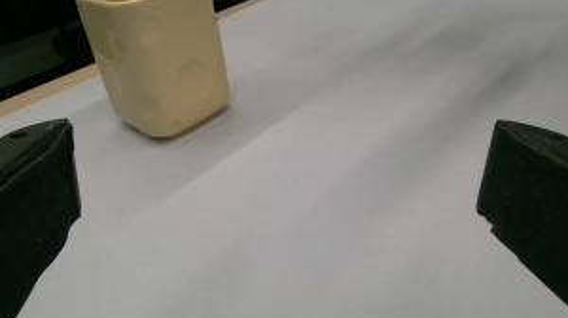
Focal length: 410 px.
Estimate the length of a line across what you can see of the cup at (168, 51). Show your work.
Physical size ≈ 9.4 cm
Opposite edges: (100, 70), (219, 38)
Apparent size = √((219 − 100)² + (70 − 38)²) = 123 px
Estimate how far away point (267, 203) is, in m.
0.248
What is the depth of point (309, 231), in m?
0.225
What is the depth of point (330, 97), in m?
0.349
